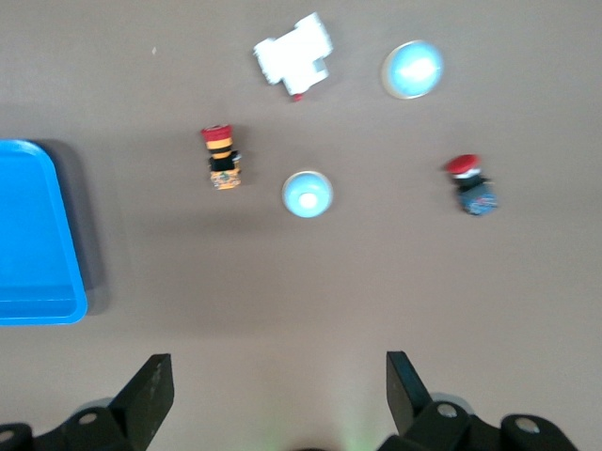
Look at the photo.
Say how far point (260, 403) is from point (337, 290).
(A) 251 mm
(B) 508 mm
(A) 251 mm
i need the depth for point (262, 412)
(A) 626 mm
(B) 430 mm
(A) 626 mm
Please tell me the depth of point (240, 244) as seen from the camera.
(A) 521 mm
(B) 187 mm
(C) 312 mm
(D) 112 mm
(A) 521 mm
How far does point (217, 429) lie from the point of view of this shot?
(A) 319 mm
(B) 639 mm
(B) 639 mm
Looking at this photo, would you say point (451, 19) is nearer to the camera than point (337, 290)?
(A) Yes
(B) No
(A) Yes
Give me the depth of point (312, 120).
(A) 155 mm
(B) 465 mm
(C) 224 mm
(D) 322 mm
(B) 465 mm
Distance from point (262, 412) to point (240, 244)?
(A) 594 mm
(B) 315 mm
(B) 315 mm
